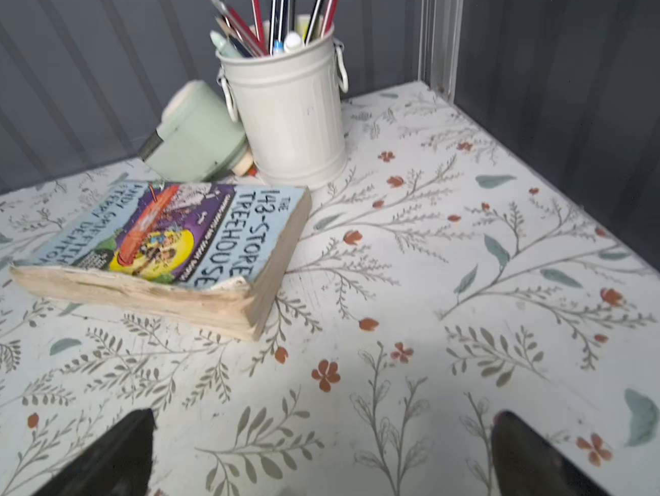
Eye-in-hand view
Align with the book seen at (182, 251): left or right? left
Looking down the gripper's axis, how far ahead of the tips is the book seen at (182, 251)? 15.0 centimeters
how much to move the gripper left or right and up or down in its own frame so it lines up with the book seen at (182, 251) left: 10.3 centimeters, then down: 3.0 centimeters
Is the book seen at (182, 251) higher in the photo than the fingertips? yes
